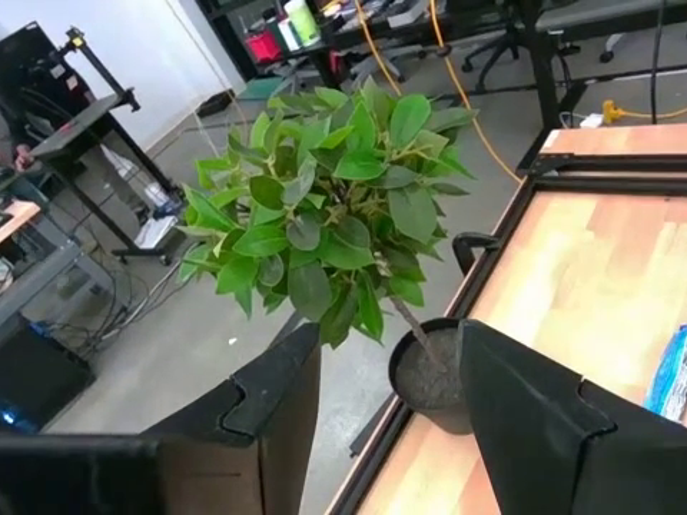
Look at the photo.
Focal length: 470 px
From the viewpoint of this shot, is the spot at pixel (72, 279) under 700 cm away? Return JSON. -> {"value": true}
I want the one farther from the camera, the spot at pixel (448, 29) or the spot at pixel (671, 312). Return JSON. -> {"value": "spot at pixel (448, 29)"}
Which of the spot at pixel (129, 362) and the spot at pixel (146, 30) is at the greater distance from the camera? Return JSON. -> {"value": "spot at pixel (146, 30)"}
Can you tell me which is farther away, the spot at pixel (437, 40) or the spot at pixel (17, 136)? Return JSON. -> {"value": "spot at pixel (17, 136)"}
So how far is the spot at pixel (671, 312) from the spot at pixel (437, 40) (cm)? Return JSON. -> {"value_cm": 190}
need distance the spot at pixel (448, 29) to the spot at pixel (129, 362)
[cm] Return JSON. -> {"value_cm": 275}
